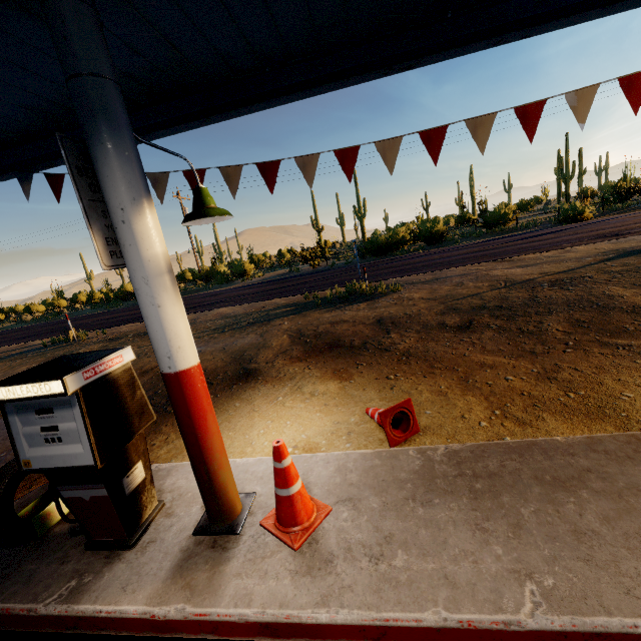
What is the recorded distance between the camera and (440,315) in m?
7.14

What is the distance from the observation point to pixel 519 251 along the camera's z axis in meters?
12.3

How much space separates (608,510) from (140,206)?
145 inches

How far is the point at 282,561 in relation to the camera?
2.23 metres

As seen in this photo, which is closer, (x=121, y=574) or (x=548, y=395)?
(x=121, y=574)

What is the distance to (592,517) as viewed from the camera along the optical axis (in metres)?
2.13

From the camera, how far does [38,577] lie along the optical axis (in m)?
2.47

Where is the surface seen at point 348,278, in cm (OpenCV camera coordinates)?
(125, -188, 1452)

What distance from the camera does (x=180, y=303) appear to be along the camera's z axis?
229cm

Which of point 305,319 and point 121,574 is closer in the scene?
point 121,574

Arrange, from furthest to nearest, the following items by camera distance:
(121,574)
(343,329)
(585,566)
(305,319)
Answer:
(305,319) > (343,329) > (121,574) > (585,566)

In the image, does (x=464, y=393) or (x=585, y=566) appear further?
(x=464, y=393)

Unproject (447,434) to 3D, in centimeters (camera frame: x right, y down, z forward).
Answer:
(137, 123, 347)

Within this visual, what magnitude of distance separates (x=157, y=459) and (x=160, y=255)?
10.2ft

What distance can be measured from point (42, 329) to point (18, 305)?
41.7 meters

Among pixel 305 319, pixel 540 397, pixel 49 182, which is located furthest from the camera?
pixel 305 319

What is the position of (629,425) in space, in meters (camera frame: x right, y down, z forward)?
(3.05, 1.03, 3.17)

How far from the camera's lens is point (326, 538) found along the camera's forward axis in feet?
7.69

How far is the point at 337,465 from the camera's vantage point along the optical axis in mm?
3074

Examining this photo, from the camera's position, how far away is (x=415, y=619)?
1.77 meters

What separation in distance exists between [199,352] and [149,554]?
19.7 ft

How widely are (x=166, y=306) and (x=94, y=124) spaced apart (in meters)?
1.14

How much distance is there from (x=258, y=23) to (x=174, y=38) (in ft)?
2.58
